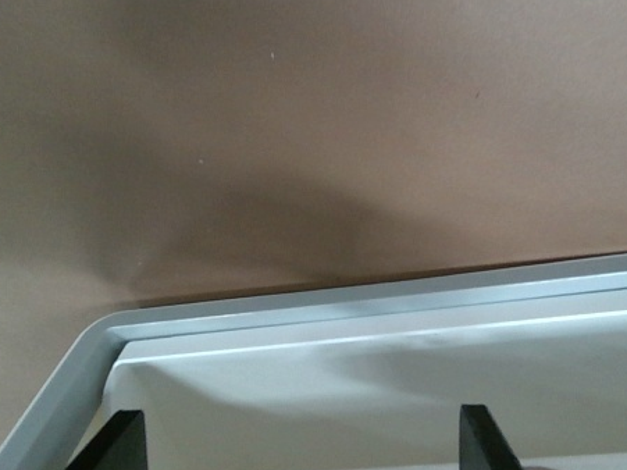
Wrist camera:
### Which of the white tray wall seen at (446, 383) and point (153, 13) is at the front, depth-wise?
point (153, 13)

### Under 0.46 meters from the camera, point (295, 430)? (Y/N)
Y

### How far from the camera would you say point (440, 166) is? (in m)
approximately 0.189 meters

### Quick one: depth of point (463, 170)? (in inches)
approximately 7.4 inches

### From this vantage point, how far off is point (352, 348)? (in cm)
approximately 20.5 centimeters

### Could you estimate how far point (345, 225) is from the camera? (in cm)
approximately 20.9 centimeters

